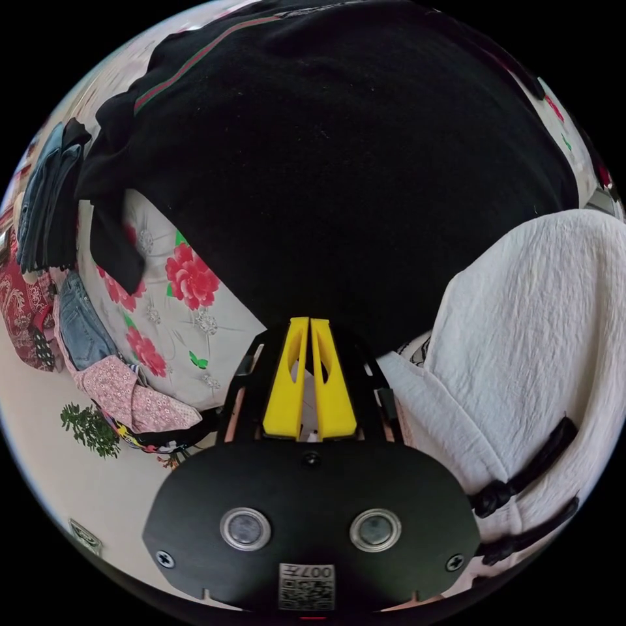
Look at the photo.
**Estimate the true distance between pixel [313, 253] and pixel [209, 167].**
Roughly 0.122 metres

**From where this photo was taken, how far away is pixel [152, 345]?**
Roughly 0.265 metres

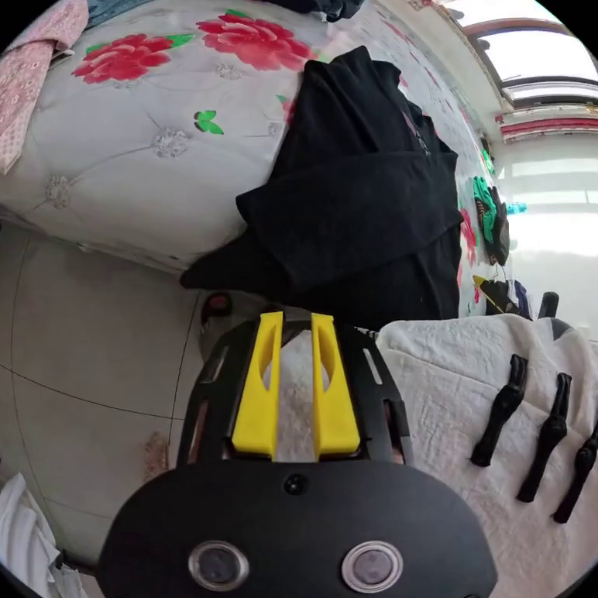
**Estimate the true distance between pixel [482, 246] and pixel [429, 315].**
Roughly 0.701 metres

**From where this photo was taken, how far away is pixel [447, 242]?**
Roughly 0.411 metres

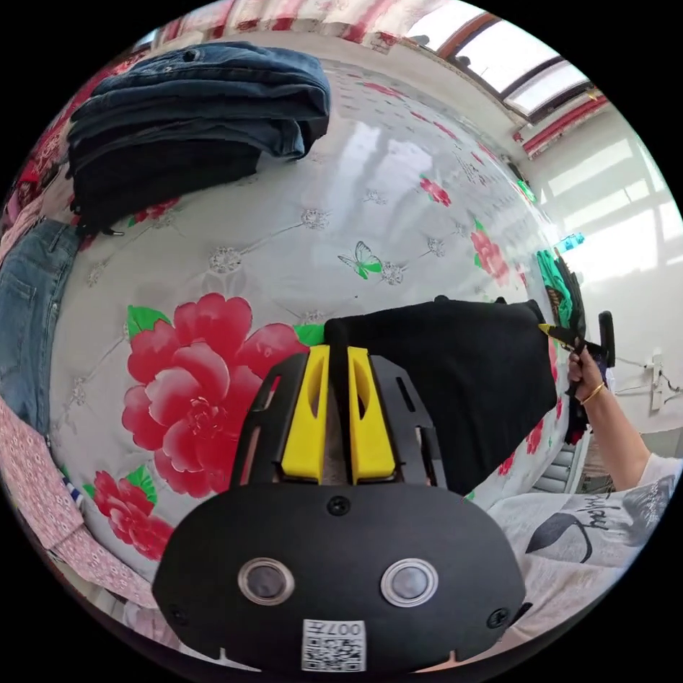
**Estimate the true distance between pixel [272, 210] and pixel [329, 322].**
Roughly 0.157 metres

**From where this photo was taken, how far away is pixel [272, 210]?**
Roughly 0.207 metres

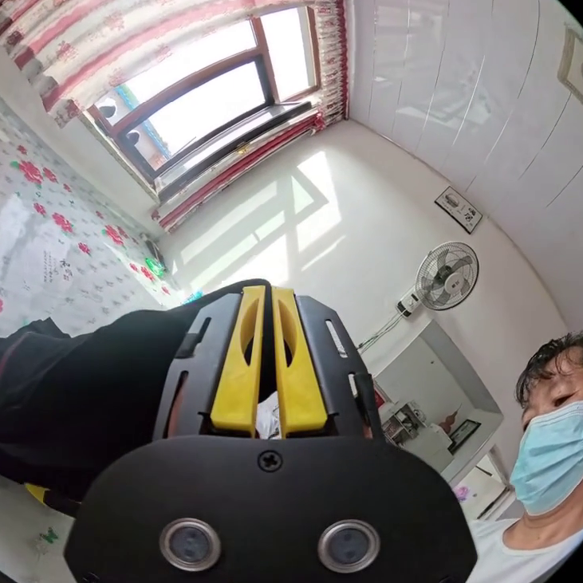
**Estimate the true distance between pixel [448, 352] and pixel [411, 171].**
Roughly 1.660 metres

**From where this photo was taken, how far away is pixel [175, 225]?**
Roughly 1.916 metres

